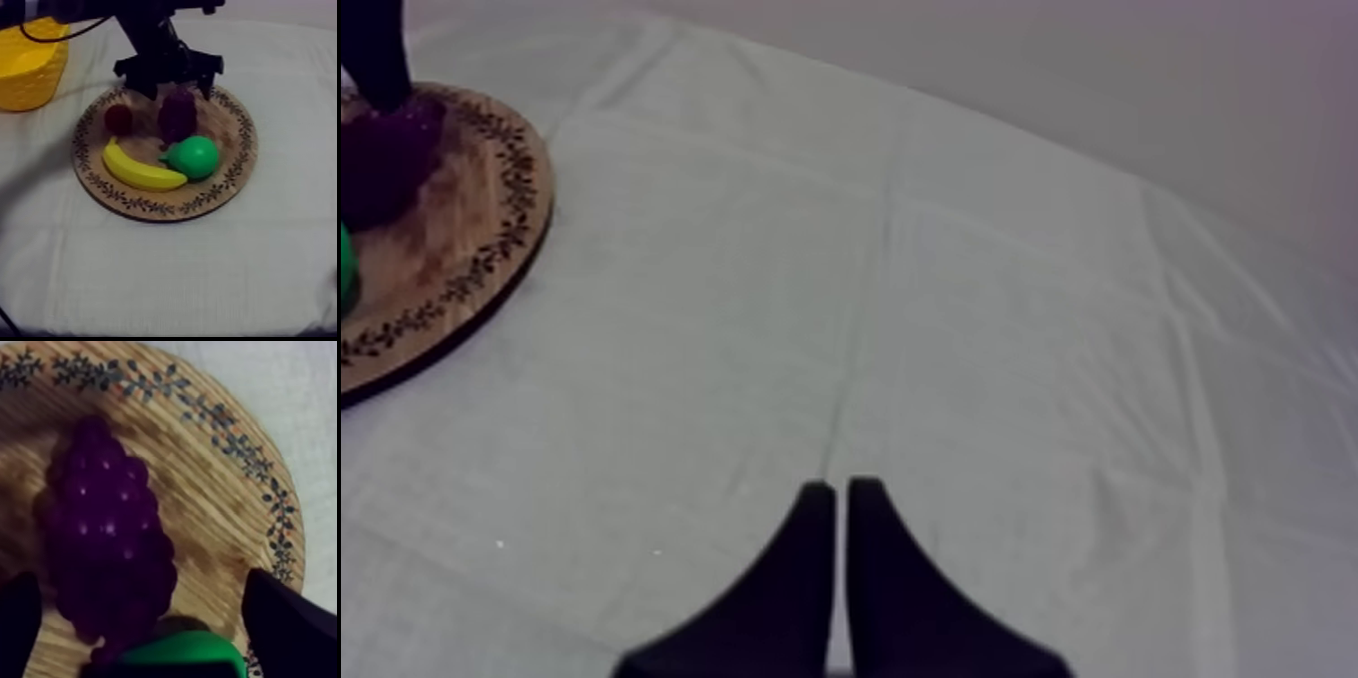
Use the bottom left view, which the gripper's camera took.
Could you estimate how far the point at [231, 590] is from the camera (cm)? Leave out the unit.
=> 23.9
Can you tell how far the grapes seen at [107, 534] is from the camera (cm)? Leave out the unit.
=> 15.8
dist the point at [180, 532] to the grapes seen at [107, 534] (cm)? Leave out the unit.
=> 7.4
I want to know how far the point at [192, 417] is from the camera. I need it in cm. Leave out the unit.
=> 20.7
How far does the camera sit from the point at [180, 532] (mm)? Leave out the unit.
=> 222
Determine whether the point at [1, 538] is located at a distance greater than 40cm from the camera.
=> Nope.
